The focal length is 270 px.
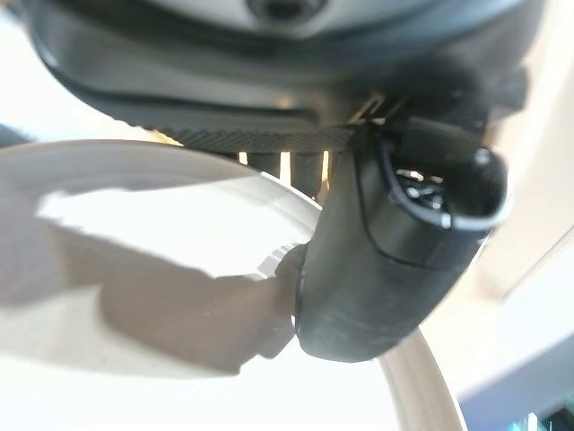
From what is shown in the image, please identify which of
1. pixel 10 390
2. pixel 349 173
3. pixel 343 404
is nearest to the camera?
pixel 349 173

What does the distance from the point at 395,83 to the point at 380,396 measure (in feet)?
0.34

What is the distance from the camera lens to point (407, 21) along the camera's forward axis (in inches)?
1.72

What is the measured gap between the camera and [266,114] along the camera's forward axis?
62 mm

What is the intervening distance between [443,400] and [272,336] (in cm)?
7.3

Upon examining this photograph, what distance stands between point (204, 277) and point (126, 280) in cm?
2.5

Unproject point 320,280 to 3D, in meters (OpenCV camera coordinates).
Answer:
(0.005, 0.013, 0.063)

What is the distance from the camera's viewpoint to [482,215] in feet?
0.14

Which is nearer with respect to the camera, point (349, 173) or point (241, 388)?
point (349, 173)

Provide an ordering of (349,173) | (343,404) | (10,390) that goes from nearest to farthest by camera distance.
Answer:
(349,173) < (10,390) < (343,404)

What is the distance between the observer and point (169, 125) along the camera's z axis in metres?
0.07

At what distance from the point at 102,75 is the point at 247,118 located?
2.9 centimetres

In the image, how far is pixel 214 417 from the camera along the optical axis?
0.09 m

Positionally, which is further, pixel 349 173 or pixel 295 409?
pixel 295 409

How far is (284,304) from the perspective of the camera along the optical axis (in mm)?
101

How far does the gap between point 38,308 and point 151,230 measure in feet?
0.12

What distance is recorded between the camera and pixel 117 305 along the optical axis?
9.2cm

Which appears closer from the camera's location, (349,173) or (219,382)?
(349,173)

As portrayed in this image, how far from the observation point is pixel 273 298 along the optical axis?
102mm

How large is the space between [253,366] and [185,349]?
24 mm

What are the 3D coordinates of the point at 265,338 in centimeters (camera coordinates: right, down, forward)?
(-1.2, 4.0, 9.7)

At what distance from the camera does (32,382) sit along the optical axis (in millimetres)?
74

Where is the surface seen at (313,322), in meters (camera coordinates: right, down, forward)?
(0.003, 0.025, 0.070)
